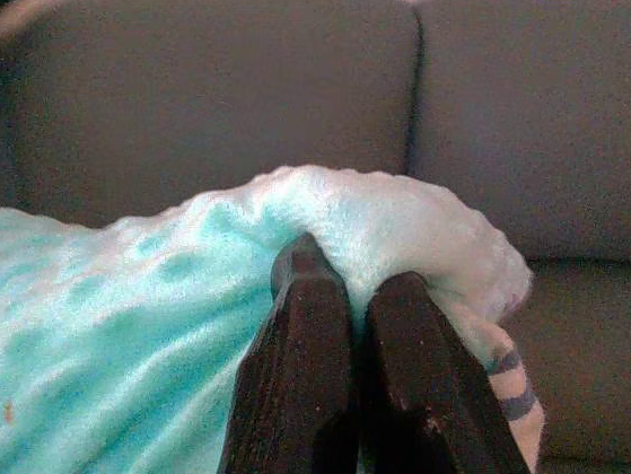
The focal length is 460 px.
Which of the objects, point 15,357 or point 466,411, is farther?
point 15,357

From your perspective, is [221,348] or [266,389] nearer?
[266,389]

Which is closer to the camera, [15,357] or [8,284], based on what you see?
[15,357]

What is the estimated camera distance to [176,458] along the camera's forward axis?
0.300 ft

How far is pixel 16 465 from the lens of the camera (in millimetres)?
95

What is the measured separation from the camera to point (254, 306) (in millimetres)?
107

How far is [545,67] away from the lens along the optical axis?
51.4cm

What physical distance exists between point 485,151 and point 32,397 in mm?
510

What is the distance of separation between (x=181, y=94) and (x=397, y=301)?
1.614ft

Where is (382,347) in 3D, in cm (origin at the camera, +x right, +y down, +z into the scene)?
(1.0, 1.6, 6.6)

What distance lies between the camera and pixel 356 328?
7.7 cm

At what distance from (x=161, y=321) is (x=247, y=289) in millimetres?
21

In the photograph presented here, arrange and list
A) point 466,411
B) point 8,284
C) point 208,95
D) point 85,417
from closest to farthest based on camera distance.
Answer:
point 466,411 → point 85,417 → point 8,284 → point 208,95

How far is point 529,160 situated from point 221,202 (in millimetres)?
483

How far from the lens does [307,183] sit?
0.10 metres

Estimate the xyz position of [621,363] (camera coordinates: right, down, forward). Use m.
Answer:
(0.333, 0.138, 0.505)

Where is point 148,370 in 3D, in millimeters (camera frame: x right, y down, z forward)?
(-36, 29, 98)

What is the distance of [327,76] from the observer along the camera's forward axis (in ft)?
1.68

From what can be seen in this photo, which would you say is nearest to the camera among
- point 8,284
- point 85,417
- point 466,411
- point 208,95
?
point 466,411

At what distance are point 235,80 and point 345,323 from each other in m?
0.49

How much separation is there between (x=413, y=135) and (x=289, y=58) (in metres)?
0.17

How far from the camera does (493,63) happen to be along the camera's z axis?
1.708ft

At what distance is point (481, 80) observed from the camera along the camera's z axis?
51.9 cm
